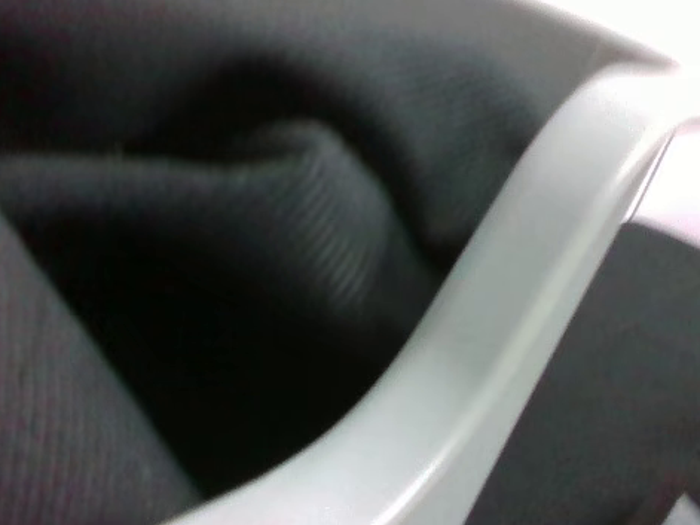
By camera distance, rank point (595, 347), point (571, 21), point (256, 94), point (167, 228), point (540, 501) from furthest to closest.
point (595, 347) > point (540, 501) > point (571, 21) > point (256, 94) > point (167, 228)

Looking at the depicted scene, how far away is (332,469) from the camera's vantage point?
3.05 inches

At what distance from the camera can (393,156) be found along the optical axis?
112 millimetres

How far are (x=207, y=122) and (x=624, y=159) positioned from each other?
0.169 feet

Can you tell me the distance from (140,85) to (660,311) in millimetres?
645

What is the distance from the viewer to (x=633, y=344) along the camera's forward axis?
24.36 inches

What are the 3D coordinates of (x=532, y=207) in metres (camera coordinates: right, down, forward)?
(0.016, -0.005, 0.077)

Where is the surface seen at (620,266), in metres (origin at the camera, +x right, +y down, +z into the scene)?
(0.224, 0.004, 0.756)

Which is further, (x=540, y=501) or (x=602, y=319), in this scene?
(x=602, y=319)

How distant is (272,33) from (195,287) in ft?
0.108

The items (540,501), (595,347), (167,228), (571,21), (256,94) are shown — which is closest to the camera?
(167,228)

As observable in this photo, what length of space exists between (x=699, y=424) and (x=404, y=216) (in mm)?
480

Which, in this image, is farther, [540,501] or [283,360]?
[540,501]

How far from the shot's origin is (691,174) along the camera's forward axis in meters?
0.821

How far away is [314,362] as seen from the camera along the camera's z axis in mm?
96

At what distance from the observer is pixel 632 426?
1.691 feet

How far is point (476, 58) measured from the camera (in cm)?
12.8

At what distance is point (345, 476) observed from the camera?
0.077 meters

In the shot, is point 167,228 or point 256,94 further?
point 256,94

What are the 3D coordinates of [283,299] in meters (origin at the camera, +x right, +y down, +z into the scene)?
(-0.007, 0.004, 0.089)

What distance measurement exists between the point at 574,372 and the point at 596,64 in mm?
438

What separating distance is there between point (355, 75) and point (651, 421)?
466 millimetres

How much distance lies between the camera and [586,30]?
0.142 m
